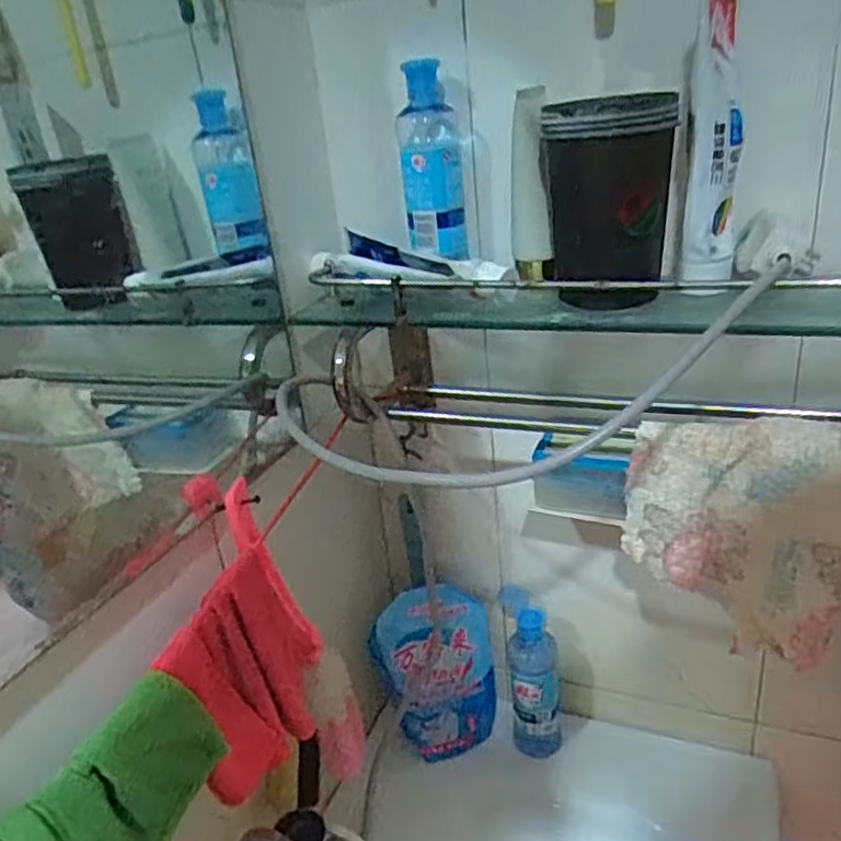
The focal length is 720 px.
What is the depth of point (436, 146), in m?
0.555
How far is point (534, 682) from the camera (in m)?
0.709
